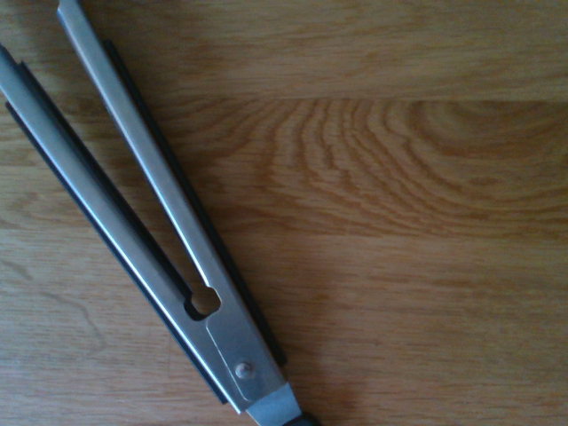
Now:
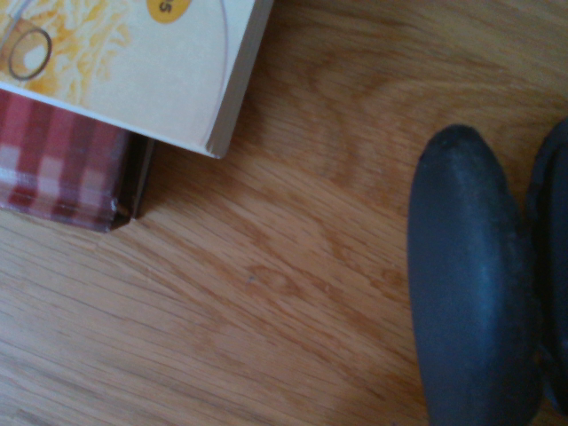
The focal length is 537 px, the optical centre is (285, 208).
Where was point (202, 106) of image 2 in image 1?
out of view
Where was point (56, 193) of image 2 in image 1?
out of view
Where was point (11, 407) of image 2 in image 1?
out of view
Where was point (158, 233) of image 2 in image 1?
out of view
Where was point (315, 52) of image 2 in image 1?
out of view
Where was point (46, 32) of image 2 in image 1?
out of view
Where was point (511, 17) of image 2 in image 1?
out of view
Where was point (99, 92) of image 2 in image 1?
out of view
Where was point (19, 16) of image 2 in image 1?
out of view
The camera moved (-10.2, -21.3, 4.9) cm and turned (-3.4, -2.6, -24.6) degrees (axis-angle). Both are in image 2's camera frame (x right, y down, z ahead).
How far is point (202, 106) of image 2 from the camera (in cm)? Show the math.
In image 1: out of view, so can't triangulate
Depth by eye ≈ 12.2 cm
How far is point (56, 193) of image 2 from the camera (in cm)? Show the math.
In image 1: out of view, so can't triangulate
Depth by eye ≈ 13.3 cm
